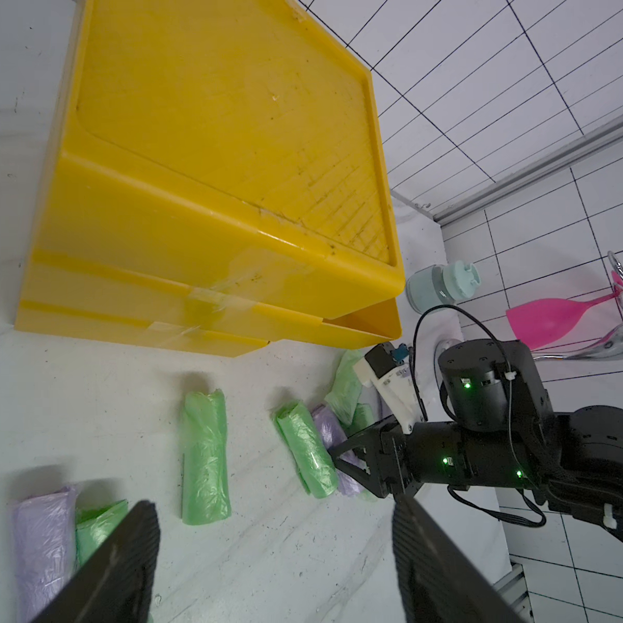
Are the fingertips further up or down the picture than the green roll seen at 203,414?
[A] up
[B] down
B
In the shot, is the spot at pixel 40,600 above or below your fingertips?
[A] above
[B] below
B
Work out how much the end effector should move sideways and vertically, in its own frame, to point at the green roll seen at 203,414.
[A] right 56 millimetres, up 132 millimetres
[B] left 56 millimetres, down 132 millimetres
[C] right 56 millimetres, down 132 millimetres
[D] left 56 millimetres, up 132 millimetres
B
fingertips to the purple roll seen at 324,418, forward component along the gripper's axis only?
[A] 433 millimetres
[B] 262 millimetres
B
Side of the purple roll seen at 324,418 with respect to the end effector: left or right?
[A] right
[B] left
A
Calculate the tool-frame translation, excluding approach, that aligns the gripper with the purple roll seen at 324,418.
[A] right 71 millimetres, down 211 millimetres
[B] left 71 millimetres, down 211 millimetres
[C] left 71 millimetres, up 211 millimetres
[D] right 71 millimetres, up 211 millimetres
A
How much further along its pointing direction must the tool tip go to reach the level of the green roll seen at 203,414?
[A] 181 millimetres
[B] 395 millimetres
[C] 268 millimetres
A
